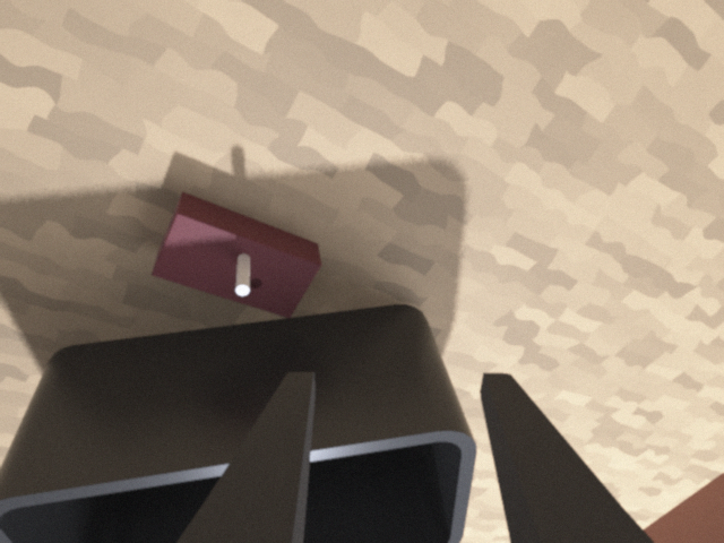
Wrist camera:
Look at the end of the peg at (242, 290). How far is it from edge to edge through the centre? 0.5 centimeters
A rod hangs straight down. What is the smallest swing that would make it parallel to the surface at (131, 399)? 0°
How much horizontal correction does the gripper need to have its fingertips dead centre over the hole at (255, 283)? 5.6 centimeters
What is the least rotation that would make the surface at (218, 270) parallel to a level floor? 0°
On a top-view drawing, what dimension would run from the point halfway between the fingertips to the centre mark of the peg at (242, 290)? 5.1 centimeters
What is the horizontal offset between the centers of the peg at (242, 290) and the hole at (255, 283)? 1.4 centimeters
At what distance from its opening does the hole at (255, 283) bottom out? 0.3 centimeters
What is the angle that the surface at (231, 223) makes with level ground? 90°
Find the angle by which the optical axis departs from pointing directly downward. 37°
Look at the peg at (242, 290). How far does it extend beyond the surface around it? 2.2 centimeters
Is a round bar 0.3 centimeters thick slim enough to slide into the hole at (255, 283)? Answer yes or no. yes
